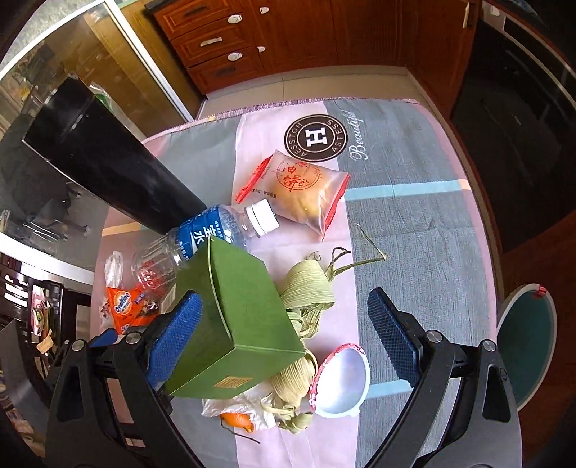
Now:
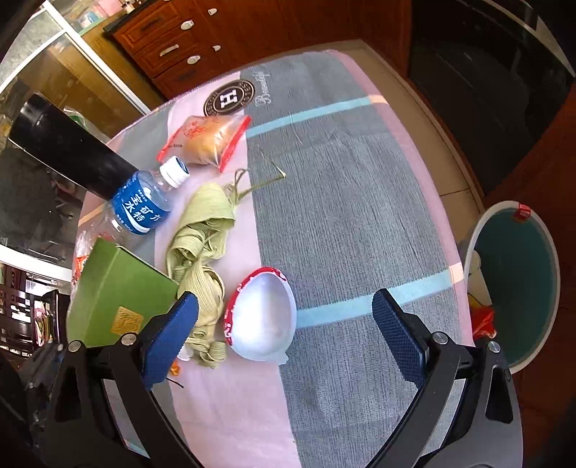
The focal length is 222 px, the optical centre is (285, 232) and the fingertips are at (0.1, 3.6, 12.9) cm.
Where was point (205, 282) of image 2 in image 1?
[302, 367]
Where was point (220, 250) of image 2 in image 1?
[314, 327]
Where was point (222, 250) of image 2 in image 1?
[315, 328]
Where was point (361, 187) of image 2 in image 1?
[448, 282]
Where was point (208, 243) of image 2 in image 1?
[304, 322]
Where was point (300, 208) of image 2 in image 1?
[398, 295]
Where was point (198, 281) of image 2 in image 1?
[296, 368]
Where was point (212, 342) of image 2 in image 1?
[300, 413]
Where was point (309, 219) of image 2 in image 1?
[405, 307]
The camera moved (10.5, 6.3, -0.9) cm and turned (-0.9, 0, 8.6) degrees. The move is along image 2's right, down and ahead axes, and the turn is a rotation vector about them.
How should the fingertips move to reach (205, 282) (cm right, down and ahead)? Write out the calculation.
Same point in image 1: (302, 367)
Lens distortion: too large to triangulate
Depth ≈ 16.5 cm
Right of the camera ≈ -6.3 cm
Down from the camera ≈ 4.0 cm
Offset = (right, down, depth) - fingertips = (-6.3, 4.0, 16.5) - (0.1, 3.6, 12.9) = (-6.4, 0.4, 3.6) cm
Would the fingertips close on that exact spot? no
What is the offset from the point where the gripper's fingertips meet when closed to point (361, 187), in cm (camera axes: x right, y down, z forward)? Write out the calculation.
Same point in image 1: (448, 282)
Lens distortion: too large to triangulate
Depth ≈ 18.7 cm
Right of the camera ≈ 6.8 cm
Down from the camera ≈ -4.0 cm
Offset = (right, down, depth) - fingertips = (6.8, -4.0, 18.7) - (0.1, 3.6, 12.9) = (6.7, -7.6, 5.8) cm
Would the fingertips close on that exact spot? no
